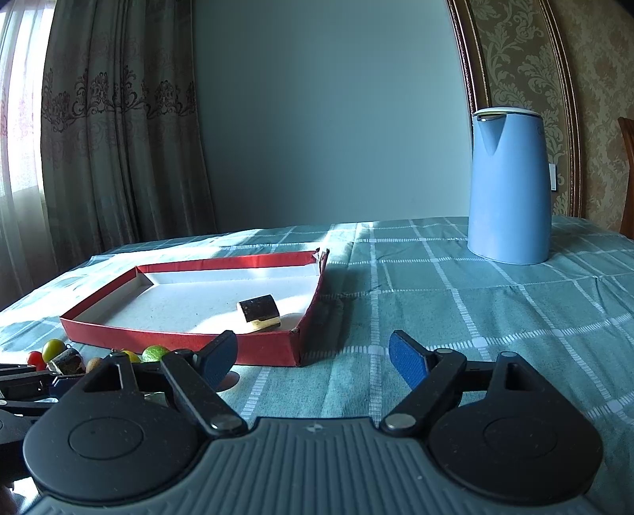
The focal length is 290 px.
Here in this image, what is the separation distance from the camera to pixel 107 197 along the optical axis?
89.3cm

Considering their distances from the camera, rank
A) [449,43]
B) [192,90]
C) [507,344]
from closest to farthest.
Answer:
1. [507,344]
2. [449,43]
3. [192,90]

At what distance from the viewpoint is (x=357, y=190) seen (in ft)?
3.787

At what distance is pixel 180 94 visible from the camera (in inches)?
47.79

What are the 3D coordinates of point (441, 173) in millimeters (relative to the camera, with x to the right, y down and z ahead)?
(473, -332, 988)

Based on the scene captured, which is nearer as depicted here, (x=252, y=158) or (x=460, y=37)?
(x=460, y=37)

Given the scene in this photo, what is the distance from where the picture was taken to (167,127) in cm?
116.9

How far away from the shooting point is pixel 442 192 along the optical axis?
101.4 centimetres

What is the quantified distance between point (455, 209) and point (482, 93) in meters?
0.450

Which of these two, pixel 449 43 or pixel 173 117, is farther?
pixel 173 117

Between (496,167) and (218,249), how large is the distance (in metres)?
0.532

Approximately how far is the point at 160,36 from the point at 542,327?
1712 mm

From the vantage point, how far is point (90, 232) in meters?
0.894

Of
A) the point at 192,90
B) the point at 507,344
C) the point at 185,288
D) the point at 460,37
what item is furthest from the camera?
the point at 192,90

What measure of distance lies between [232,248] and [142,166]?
0.787 m

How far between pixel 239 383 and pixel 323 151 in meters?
1.089

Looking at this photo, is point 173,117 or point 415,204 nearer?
point 415,204

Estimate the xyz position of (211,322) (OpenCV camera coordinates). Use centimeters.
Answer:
(-11.4, 6.6, 31.2)

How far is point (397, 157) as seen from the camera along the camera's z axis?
3.421 feet

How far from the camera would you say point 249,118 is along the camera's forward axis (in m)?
1.226

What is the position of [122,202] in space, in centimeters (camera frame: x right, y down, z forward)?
(-74.5, -23.9, 96.7)

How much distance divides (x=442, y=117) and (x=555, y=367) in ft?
3.284

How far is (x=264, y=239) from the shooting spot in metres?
0.633
